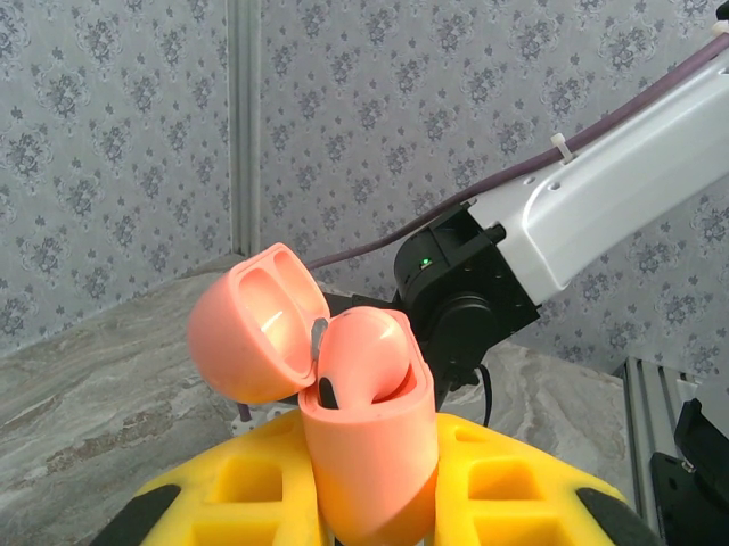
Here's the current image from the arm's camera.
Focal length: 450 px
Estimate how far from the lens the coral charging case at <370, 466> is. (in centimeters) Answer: 6.2
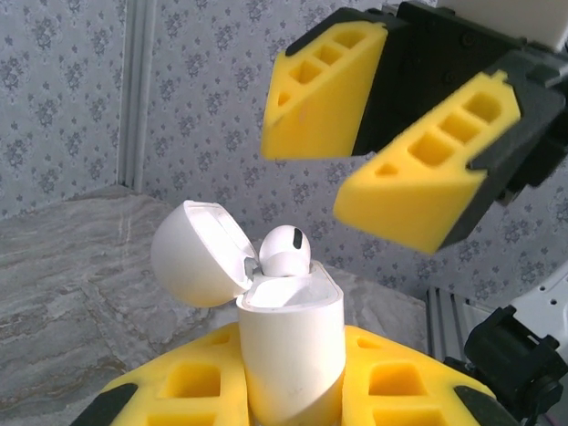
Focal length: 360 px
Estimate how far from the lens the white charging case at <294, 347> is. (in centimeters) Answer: 6.0
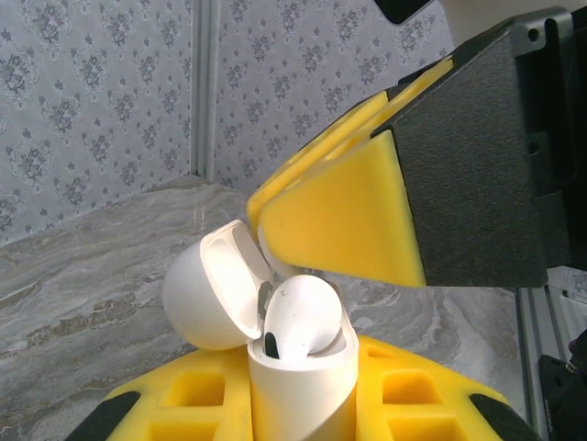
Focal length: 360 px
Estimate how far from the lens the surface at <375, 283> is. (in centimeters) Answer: 57.4
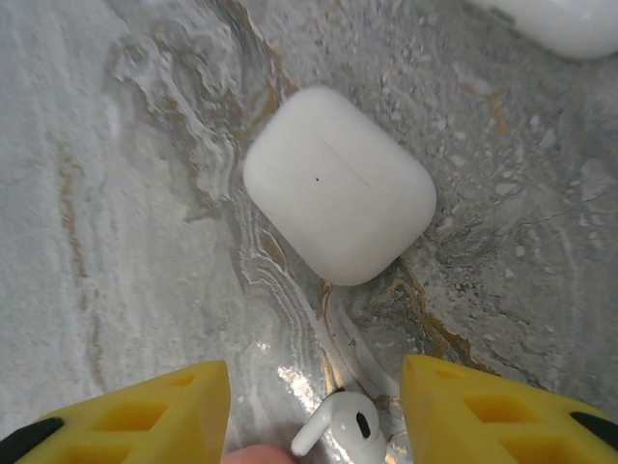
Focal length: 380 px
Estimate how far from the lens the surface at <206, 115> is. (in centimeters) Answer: 15.4
